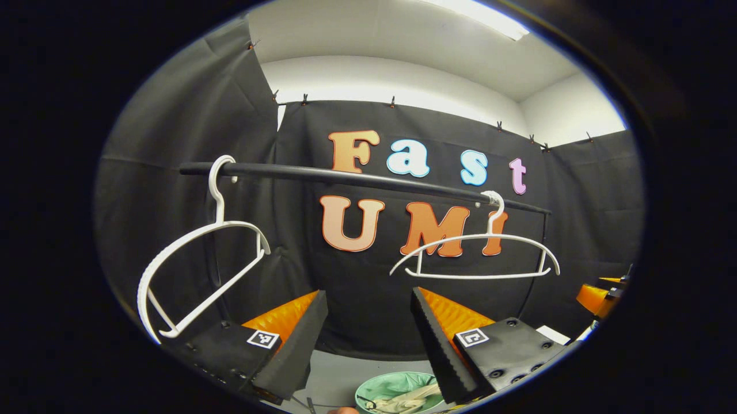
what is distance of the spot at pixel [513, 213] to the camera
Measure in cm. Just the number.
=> 98.7
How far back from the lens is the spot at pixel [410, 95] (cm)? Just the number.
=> 108.9
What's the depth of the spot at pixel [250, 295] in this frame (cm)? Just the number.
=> 69.8
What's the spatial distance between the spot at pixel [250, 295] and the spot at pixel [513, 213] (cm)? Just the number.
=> 169.6
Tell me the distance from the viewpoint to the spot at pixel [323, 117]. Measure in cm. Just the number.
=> 103.1
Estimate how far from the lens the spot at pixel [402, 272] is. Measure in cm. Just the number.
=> 99.7
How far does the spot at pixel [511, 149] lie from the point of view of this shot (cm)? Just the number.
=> 101.6
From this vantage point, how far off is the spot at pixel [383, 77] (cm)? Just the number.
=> 109.0
